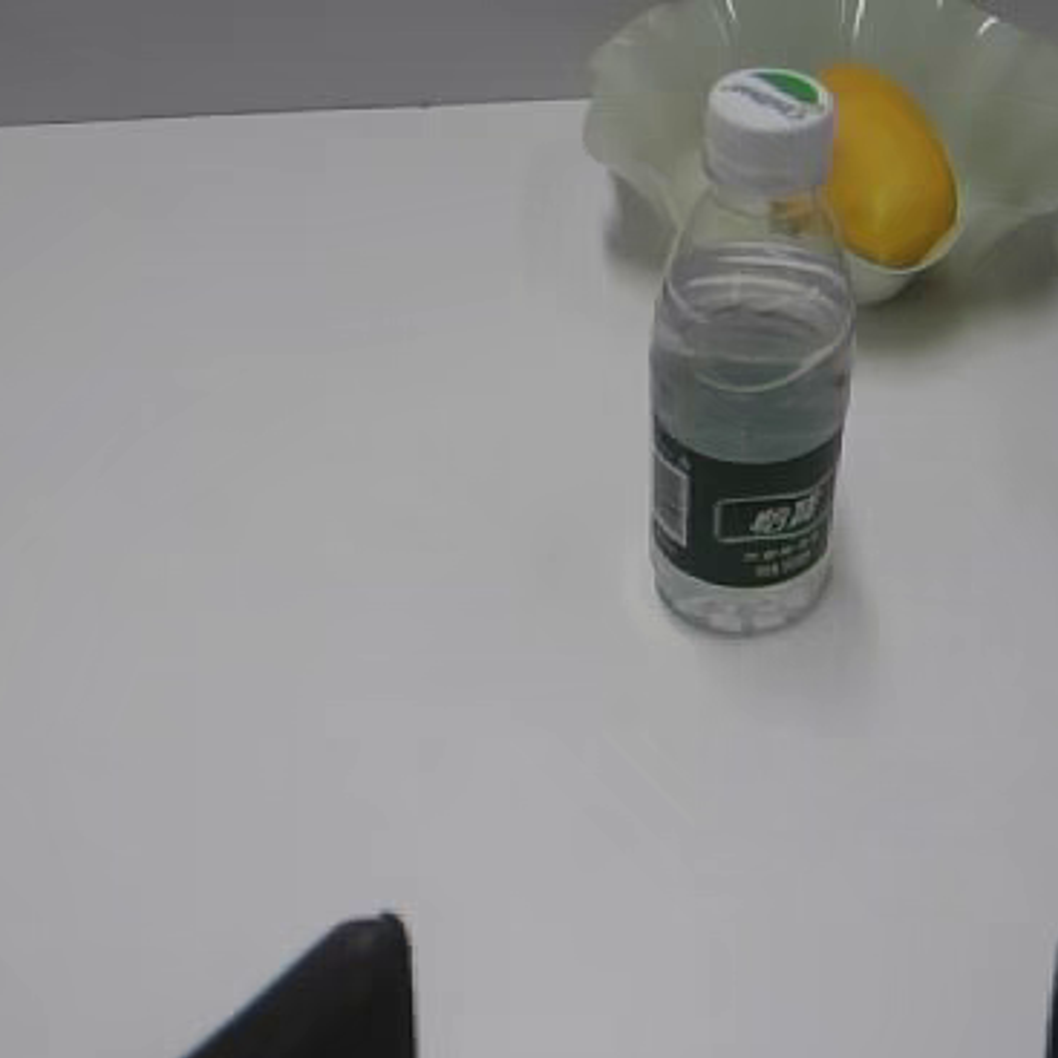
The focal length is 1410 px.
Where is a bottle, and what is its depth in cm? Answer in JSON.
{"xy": [756, 309], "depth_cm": 37.4}
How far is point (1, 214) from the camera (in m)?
0.609
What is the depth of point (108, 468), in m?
0.508
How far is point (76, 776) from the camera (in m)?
0.422
